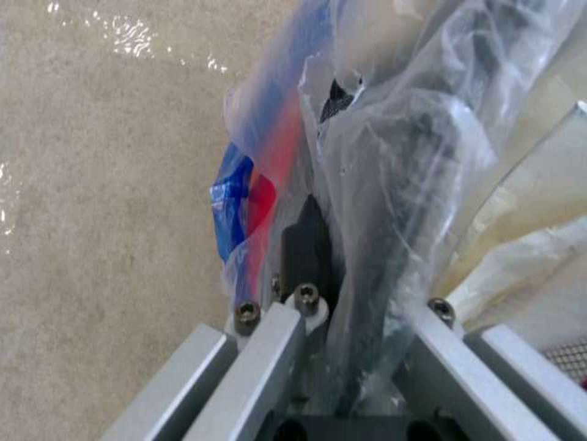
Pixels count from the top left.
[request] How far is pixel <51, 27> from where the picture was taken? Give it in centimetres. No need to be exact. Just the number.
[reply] 40
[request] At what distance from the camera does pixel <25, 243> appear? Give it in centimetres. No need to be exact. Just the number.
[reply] 36
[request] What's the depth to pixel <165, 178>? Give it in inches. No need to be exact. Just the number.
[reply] 16
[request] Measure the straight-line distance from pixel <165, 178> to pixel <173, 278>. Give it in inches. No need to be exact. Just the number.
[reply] 4
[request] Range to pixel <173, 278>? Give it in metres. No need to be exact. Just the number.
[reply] 0.39
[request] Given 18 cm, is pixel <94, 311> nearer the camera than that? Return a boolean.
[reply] False
